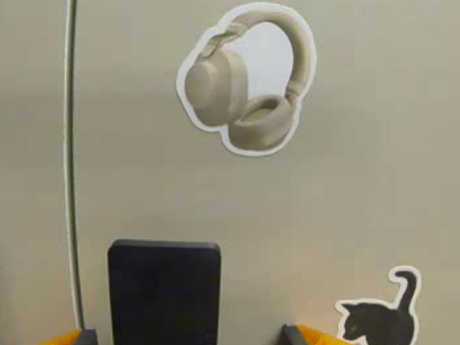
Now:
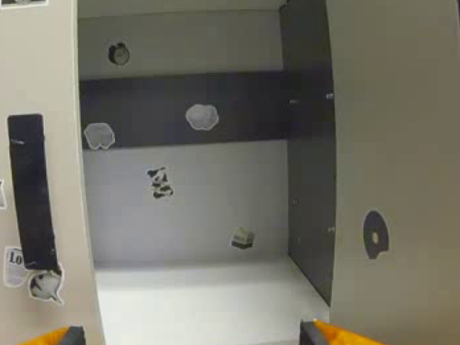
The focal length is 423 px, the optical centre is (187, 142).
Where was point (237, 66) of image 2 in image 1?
hidden
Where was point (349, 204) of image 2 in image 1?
hidden
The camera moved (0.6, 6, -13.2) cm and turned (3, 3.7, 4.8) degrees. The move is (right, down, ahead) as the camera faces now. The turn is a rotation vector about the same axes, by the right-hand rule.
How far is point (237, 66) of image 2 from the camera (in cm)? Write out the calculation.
In image 1: hidden, so can't triangulate
Depth by eye ≈ 64.6 cm
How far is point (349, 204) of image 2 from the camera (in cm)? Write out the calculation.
In image 1: hidden, so can't triangulate
Depth by eye ≈ 35.0 cm
